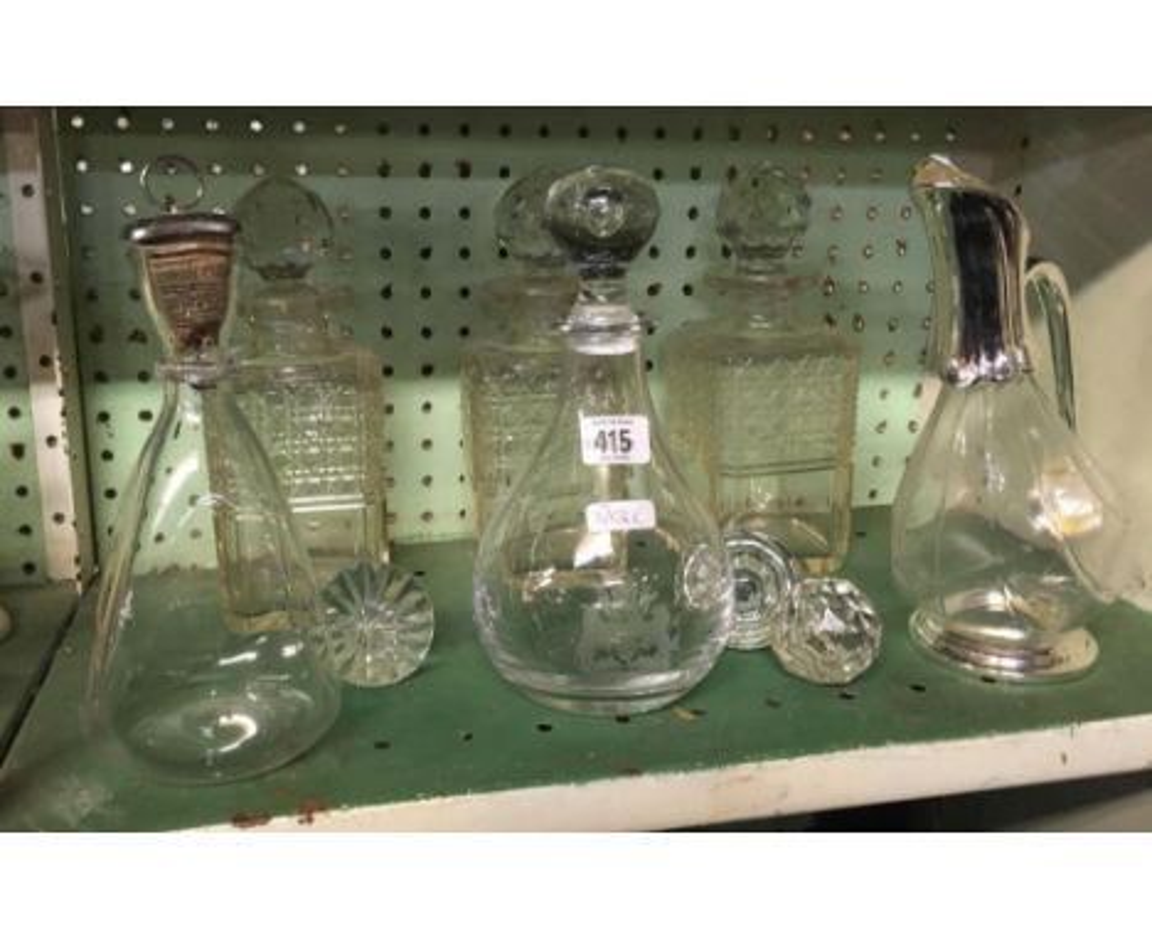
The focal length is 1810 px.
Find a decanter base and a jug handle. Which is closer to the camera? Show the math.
Decanter base: at (225, 730), depth ≈ 84.6 cm
Jug handle: at (1057, 323), depth ≈ 95.1 cm
Compare the depths: 84.6 < 95.1
Closer to the camera: decanter base
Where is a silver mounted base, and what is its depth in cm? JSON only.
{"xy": [1008, 656], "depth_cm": 90.8}
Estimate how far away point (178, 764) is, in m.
0.818
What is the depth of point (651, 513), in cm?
88.8
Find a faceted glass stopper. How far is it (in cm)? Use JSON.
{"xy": [375, 624], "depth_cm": 91.2}
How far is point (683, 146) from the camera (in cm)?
107.1
